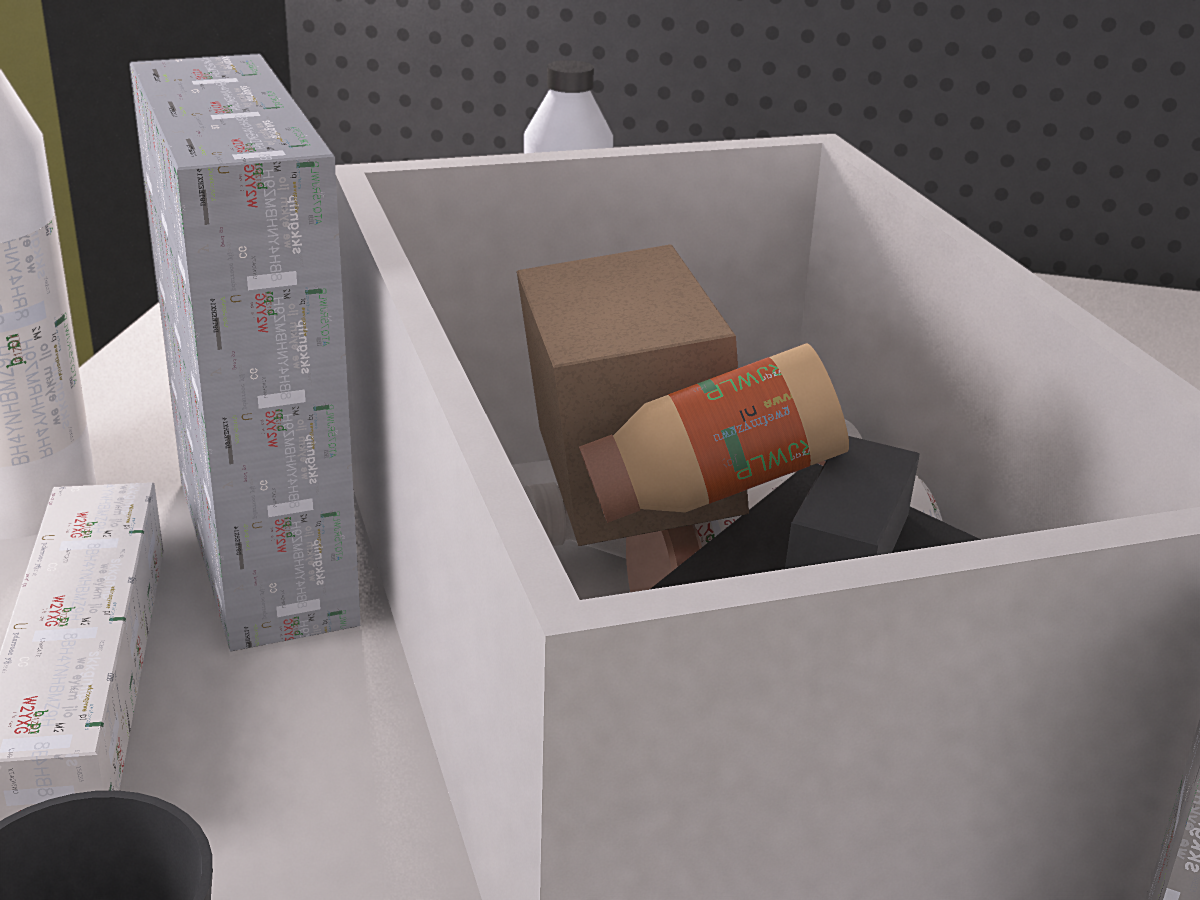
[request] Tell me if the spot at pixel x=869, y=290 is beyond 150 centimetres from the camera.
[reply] No.
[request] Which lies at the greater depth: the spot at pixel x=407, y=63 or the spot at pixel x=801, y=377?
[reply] The spot at pixel x=407, y=63.
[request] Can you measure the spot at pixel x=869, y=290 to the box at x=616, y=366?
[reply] About 21.2 centimetres.
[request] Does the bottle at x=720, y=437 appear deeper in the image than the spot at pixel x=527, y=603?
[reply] Yes.
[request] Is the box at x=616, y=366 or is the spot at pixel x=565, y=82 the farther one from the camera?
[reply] The spot at pixel x=565, y=82.
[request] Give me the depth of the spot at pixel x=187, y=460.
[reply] About 70.0 centimetres.
